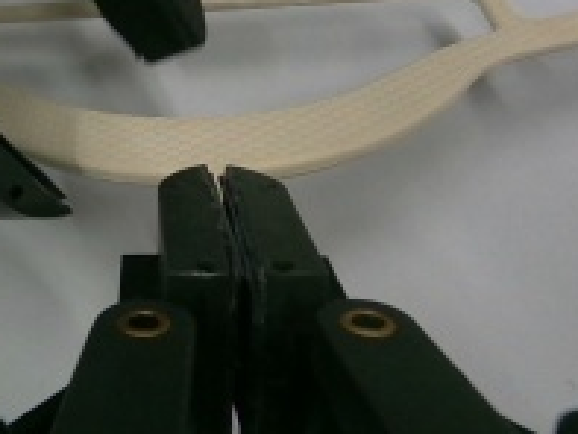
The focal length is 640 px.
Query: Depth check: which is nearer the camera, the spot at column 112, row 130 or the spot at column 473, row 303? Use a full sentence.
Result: Looking at the spot at column 112, row 130 and the spot at column 473, row 303, what sits nearer the lens is the spot at column 112, row 130.
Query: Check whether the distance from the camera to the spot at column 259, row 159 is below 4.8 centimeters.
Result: no
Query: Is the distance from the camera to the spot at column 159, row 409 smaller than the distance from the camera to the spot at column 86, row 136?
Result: yes
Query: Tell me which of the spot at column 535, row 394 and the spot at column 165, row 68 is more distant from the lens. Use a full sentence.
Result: Measured from the camera, the farther of the spot at column 535, row 394 and the spot at column 165, row 68 is the spot at column 165, row 68.
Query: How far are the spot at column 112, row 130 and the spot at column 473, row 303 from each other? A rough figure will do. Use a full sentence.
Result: In the real scene, the spot at column 112, row 130 and the spot at column 473, row 303 are separated by 9 centimeters, point to point.
